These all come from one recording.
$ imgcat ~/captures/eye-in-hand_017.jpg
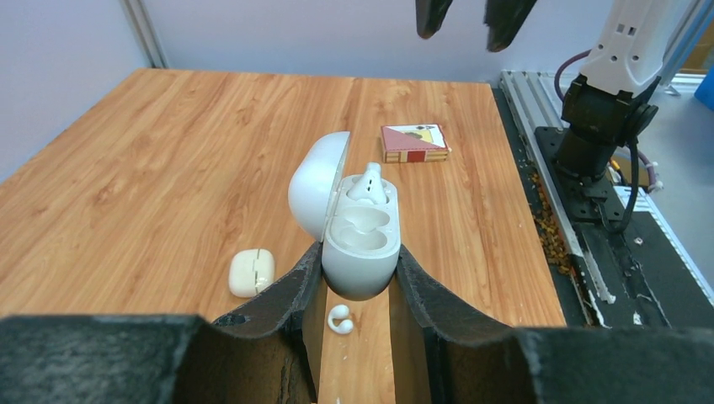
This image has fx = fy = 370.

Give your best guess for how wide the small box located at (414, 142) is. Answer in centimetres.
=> 9.2
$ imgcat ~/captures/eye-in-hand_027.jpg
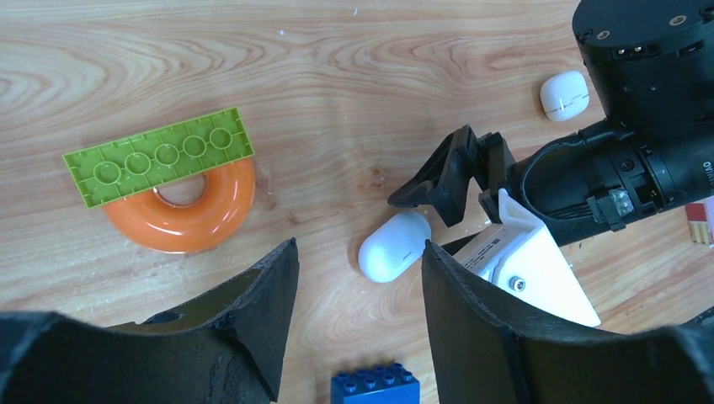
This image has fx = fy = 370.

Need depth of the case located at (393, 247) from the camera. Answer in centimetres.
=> 28.1
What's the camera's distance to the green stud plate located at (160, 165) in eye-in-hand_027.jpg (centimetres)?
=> 21.6
